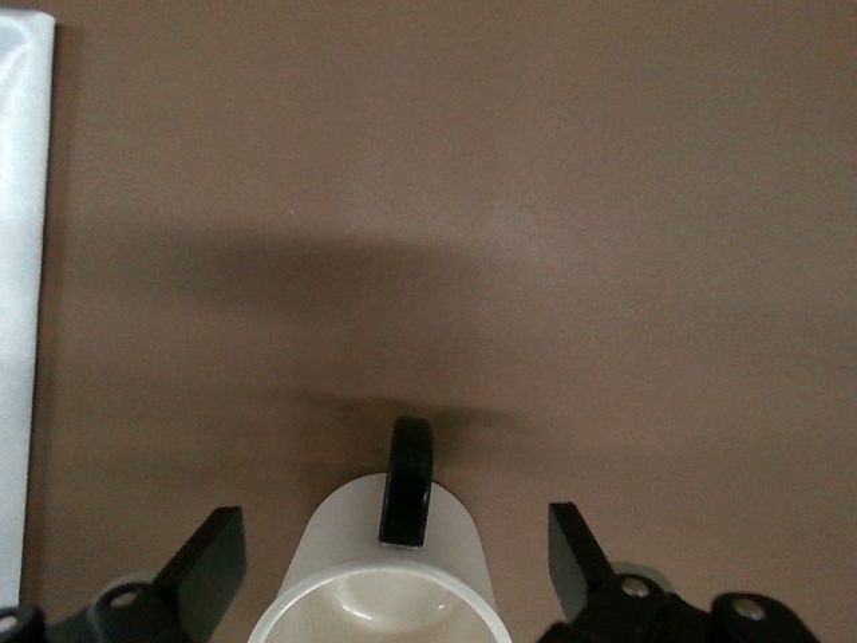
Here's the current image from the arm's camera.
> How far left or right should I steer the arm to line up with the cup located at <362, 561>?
left: 1.3 centimeters
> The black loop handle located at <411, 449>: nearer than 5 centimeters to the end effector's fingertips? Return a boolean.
true
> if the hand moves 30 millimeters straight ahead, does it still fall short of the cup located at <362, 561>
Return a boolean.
false
